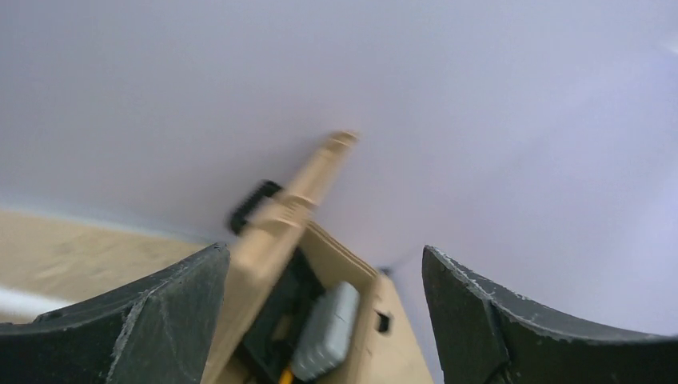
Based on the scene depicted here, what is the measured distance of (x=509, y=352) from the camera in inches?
2.81

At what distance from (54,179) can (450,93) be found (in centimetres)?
73.7

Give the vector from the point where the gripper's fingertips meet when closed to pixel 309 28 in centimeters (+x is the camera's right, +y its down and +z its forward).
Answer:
(-4.5, -27.6, 36.8)

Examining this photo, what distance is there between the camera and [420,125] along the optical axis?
722 millimetres

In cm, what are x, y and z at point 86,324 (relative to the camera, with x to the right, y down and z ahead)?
(-5.0, 2.5, 6.5)

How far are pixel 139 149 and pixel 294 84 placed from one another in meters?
0.289

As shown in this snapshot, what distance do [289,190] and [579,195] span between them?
78.5 cm

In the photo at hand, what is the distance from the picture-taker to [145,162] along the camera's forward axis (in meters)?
0.610

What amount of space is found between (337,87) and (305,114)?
0.075 metres

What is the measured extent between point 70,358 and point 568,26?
0.818m

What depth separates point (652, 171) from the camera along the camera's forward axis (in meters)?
0.756

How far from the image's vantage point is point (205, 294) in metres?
0.121

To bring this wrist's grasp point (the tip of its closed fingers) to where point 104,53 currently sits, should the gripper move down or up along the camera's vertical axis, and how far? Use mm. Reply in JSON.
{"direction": "up", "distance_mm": 218}

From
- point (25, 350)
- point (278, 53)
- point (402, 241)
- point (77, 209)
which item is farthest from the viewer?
point (402, 241)

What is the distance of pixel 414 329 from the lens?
41.81 inches

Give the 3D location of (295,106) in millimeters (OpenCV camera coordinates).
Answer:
(-87, -156, 608)

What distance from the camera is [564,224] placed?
848 mm

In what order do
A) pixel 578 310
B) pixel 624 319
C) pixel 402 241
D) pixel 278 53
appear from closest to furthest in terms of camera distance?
pixel 278 53
pixel 624 319
pixel 578 310
pixel 402 241

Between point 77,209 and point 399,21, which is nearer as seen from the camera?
point 399,21

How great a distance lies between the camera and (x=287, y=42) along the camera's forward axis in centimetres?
52.3

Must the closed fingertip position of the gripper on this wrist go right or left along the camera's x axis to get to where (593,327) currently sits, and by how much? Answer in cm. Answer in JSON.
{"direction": "right", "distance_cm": 6.1}

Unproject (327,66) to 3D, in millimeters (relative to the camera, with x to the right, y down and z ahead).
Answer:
(-28, -212, 569)

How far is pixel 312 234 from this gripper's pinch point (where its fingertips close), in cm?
64.7

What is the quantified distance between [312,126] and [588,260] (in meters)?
0.701

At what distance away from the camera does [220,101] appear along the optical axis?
1.845ft

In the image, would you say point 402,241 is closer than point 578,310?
No

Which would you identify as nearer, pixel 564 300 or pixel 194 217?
pixel 194 217
